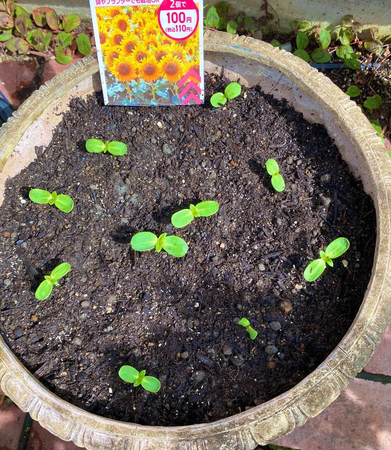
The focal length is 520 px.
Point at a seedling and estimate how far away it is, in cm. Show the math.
Position in the image: (159, 243)
Endpoints: (131, 239), (188, 247)
Size in the image = √((188 - 131)² + (247 - 239)²) = 58 px
True size ≈ 5.5 cm
Depth = focal length × true size / size in the image = 520 × 5.5 / 58 = 49.3 cm
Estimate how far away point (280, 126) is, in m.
0.553
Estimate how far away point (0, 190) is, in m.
0.532
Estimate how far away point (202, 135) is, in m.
0.553
